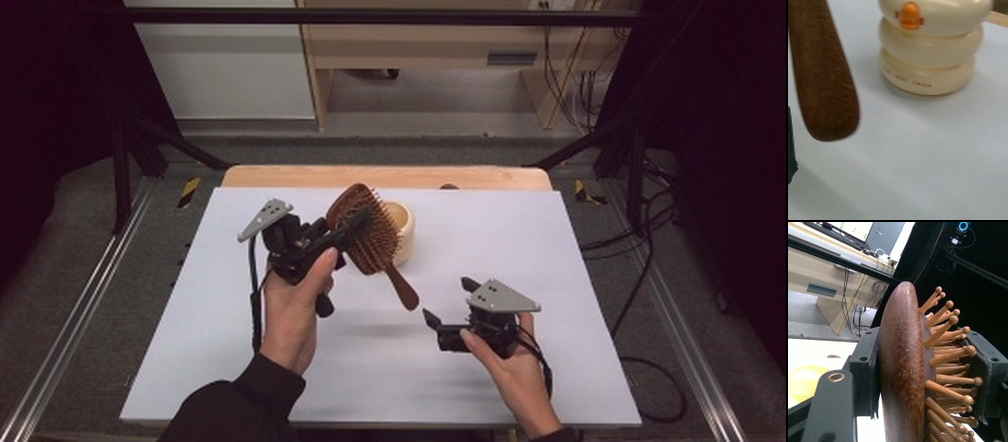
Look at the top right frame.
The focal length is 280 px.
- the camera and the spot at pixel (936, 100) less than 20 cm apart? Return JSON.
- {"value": false}
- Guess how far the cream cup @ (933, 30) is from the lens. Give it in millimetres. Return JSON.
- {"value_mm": 228}
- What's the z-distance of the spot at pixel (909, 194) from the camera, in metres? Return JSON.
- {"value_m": 0.201}
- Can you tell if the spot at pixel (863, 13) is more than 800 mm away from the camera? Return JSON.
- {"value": false}
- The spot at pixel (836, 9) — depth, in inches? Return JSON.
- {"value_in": 17.0}
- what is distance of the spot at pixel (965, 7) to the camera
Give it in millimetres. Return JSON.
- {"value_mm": 223}
